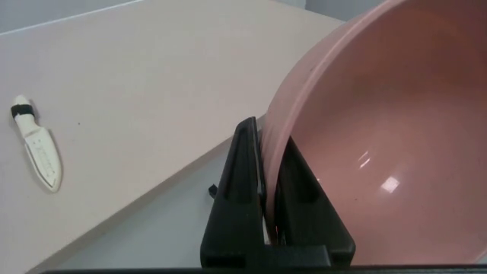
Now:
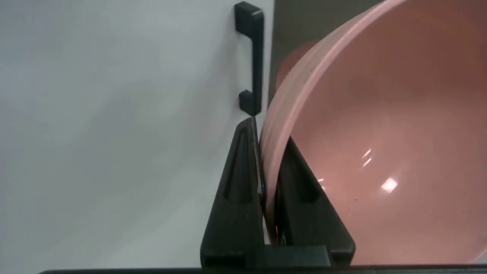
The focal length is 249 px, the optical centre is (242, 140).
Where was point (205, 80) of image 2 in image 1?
[187, 223]
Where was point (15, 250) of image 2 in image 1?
out of view
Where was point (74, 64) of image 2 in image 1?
[134, 248]
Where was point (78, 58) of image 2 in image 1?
[135, 245]
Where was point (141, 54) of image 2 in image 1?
[158, 232]
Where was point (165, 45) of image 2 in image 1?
[168, 224]
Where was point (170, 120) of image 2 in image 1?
[170, 245]
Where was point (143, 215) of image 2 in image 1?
out of view
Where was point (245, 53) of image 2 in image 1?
[207, 204]
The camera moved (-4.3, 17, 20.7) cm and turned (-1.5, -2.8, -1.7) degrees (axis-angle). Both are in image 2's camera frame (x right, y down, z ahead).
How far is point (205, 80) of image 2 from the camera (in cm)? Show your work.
Match in image 1: (187, 223)
Lens distortion: small
With the camera's turn undone = (187, 223) rotated by (1.5, 2.8, 1.7) degrees = (198, 214)
Disparity in y = 214 - 80 = 134 px
Pixels from centre = 214 - 140 = 74 px
Depth = (focal length * move down - pixels from centre * move ahead) / disparity = (249 * 17 - 74 * 20.7) / 134 = (4233 - 1531.8) / 134 = 2701.2 / 134 = 20.2 cm
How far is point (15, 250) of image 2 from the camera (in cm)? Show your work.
Match in image 1: out of view, so can't triangulate
Depth ≈ 17.1 cm
